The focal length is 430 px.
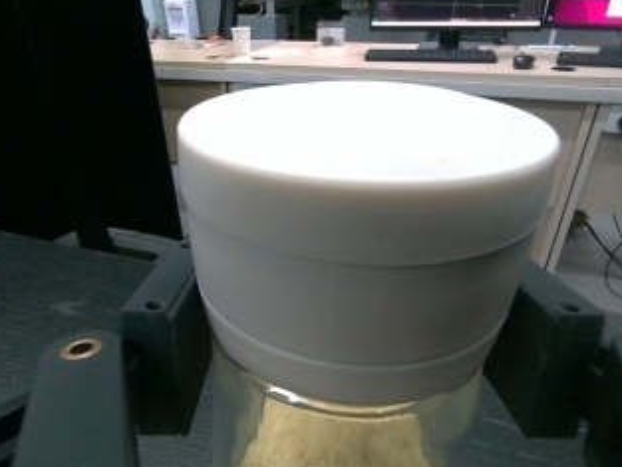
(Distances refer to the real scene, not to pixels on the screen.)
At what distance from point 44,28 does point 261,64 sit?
758 millimetres

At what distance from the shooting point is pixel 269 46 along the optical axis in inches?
79.11

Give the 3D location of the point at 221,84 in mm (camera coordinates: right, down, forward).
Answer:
(-354, -590, 1696)

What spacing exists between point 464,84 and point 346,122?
142.4cm

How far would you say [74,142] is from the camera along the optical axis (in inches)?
42.47

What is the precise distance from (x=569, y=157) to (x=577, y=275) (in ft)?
1.718

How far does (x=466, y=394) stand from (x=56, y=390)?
60 millimetres

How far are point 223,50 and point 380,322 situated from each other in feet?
6.734

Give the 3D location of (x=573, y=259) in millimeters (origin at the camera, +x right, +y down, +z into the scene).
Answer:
(1042, 102, 1738)

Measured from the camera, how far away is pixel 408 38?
2079 millimetres

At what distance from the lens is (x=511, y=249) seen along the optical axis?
0.054 metres

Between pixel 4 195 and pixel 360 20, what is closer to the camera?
pixel 4 195

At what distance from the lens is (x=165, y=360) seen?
69mm

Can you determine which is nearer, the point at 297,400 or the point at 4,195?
the point at 297,400

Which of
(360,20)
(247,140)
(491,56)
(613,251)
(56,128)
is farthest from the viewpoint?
(360,20)

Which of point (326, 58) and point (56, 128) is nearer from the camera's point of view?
point (56, 128)

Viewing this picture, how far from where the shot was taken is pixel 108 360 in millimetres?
62

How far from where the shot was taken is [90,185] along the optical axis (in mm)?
1139

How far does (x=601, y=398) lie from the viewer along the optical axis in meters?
0.069

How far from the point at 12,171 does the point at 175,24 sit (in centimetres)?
170.4

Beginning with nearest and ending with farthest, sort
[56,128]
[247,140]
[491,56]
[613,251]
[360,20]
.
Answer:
[247,140] < [56,128] < [491,56] < [613,251] < [360,20]

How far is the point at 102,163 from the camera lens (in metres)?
1.162

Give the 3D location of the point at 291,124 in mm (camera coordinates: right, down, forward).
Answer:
(-3, -15, 60)
